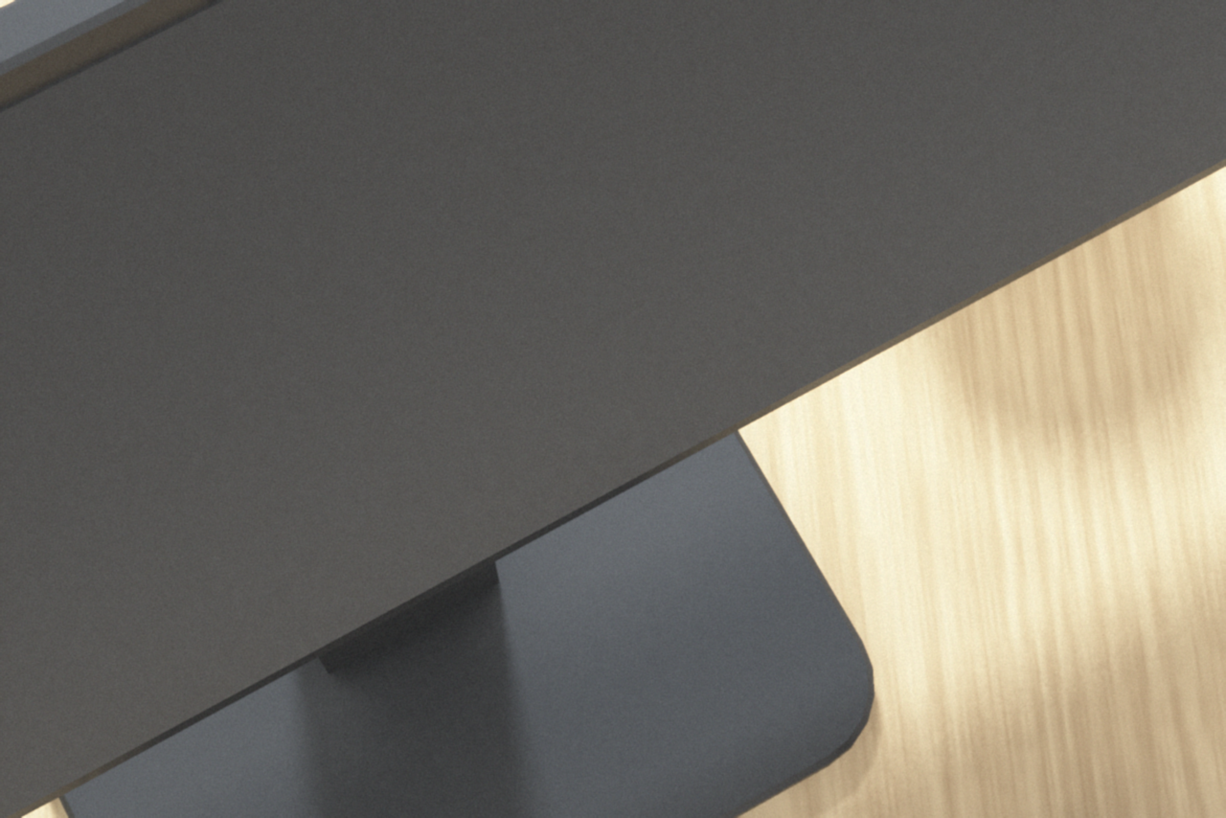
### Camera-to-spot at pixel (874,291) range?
62.6 cm.

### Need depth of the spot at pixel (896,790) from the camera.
74.2 cm.

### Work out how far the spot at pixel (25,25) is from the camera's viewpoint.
31.3 cm.

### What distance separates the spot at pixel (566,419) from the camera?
58.5 cm.

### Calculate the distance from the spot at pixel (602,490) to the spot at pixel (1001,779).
16.0 cm.

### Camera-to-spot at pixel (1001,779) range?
74.2 cm.

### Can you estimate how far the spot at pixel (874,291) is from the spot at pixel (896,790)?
17.9 cm.

